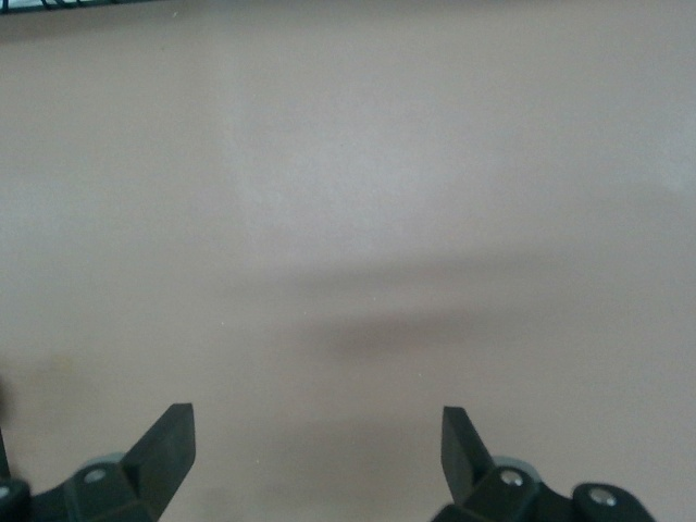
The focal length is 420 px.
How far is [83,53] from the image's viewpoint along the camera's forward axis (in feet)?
1.75

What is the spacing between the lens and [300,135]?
53.3cm

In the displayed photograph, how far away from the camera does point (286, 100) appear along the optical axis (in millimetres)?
529

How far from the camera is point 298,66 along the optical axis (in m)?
0.52

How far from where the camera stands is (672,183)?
51.9cm

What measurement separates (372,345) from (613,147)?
1.287ft

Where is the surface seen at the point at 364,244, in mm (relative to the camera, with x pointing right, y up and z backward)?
(18, 24, -544)

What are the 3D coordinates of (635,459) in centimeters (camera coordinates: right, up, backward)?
(38.1, -26.3, -55.7)

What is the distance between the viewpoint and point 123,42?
0.53 metres

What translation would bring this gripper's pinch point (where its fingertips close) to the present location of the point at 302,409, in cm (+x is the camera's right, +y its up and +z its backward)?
(-5.4, -14.0, -40.7)

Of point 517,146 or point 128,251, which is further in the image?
point 128,251

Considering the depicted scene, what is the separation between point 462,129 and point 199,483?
0.60m

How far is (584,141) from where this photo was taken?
20.41 inches

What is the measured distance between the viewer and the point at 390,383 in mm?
562

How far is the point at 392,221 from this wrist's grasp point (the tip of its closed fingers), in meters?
0.40

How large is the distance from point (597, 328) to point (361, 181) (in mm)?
360

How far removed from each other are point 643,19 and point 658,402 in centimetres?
48.2

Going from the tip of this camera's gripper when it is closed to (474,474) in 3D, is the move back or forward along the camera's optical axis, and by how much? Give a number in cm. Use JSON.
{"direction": "back", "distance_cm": 5.0}

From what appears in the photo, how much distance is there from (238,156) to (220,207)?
0.230 ft

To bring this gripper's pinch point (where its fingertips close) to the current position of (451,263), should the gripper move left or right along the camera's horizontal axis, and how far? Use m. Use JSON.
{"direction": "right", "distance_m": 0.141}

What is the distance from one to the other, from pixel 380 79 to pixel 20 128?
1.550 ft

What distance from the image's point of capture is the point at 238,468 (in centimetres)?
58.4

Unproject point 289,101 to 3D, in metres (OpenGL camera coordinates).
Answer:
(-0.077, 0.203, -0.529)

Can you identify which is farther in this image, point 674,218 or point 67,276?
point 67,276

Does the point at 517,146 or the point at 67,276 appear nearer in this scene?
the point at 517,146
